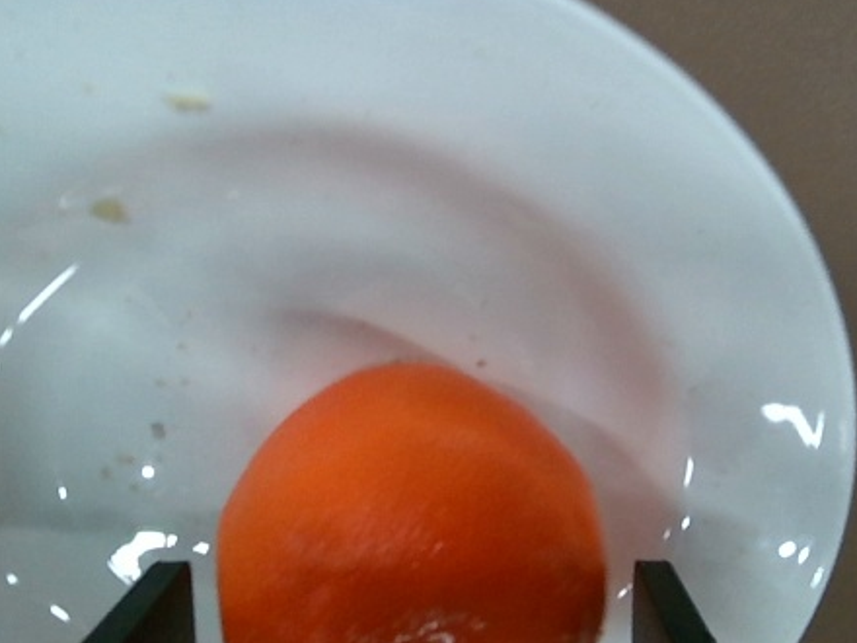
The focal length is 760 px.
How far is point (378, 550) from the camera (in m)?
0.123
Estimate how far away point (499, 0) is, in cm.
11.5
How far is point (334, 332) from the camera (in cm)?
16.3
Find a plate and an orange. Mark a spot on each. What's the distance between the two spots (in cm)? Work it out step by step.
Plate: pixel (176, 166), depth ≈ 14.0 cm
Orange: pixel (413, 566), depth ≈ 12.2 cm
Difference in the image plane ≈ 8.2 cm
Depth difference = 14.0 - 12.2 = 1.8 cm
Total distance = √(difference in the image plane² + depth difference²) = √(8.2² + 1.8²) = 8.4 cm
